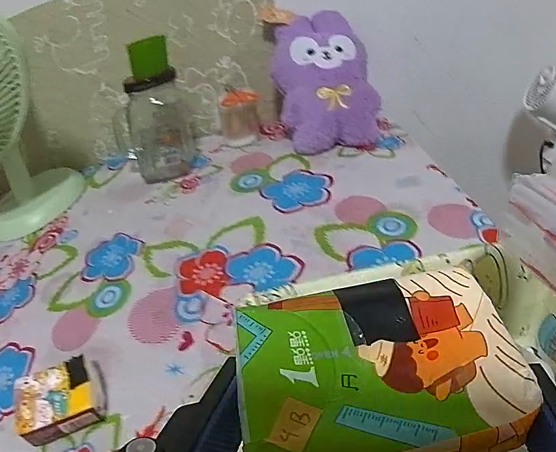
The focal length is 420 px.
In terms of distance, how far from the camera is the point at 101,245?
0.457 metres

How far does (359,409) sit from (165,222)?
0.415 meters

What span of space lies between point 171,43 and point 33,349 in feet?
1.532

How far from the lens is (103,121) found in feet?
2.109

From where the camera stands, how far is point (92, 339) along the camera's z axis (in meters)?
0.337

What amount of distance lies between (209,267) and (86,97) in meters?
0.419

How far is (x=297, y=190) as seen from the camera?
1.585ft

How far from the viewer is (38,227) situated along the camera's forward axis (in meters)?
0.521

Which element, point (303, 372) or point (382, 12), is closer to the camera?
point (303, 372)

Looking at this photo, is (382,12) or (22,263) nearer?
(22,263)

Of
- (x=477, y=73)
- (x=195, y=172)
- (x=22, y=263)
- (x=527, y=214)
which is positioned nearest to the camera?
(x=527, y=214)

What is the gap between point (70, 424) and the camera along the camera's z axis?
25.3cm

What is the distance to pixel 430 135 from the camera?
73.4 cm

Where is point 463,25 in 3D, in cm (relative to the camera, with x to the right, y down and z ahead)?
(30.0, -35.7, 62.2)

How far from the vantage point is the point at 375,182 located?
0.475 metres

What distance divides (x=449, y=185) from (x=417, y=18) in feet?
1.125

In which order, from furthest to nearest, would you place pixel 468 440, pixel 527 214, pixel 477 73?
pixel 477 73
pixel 527 214
pixel 468 440

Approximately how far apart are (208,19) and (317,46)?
0.180m

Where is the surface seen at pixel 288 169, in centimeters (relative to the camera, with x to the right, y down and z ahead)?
(1.2, -7.1, 53.3)

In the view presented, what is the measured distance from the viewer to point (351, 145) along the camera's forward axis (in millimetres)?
564

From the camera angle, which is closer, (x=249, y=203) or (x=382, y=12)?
(x=249, y=203)

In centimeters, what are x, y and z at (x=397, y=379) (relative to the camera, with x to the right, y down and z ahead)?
(2.8, 3.7, 9.3)

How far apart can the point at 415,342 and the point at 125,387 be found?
26.1 cm
